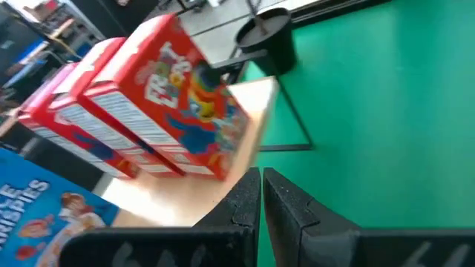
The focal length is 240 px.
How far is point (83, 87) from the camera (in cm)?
16.7
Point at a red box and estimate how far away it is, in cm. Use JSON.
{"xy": [159, 89], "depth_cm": 15.8}
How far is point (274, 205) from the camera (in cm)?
8.1
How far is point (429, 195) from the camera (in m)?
0.255
